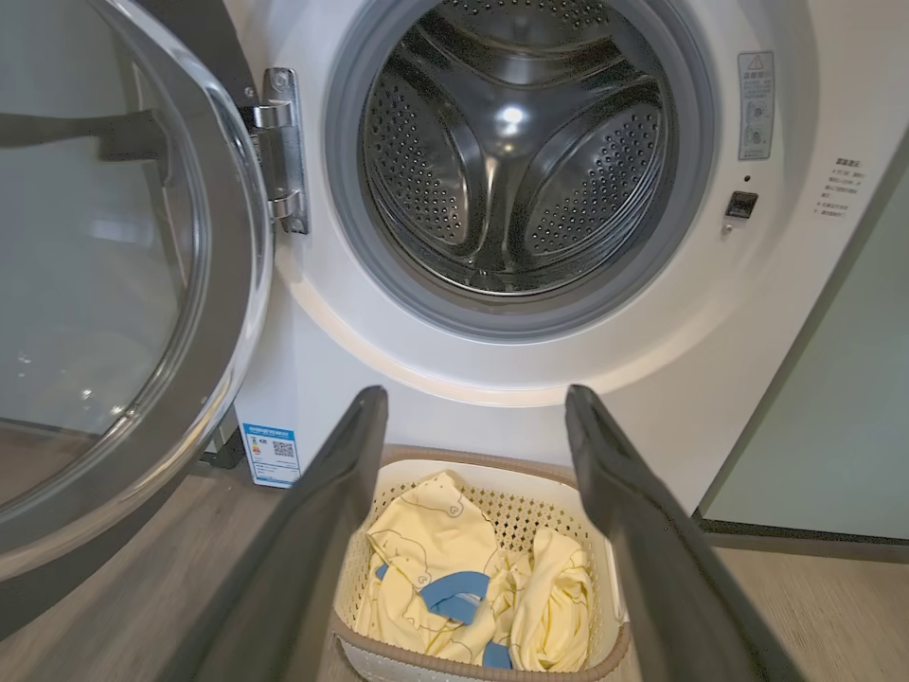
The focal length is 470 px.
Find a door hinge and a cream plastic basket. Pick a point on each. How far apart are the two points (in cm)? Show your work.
Door hinge: at (271, 119), depth ≈ 36.4 cm
Cream plastic basket: at (523, 491), depth ≈ 56.6 cm
Difference across the image ≈ 42.5 cm
Depth difference = 56.6 - 36.4 = 20.2 cm
Total distance = √(difference across the image² + depth difference²) = √(42.5² + 20.2²) = 47.1 cm
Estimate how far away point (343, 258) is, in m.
0.46
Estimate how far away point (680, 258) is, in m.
0.42
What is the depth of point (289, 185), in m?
0.41
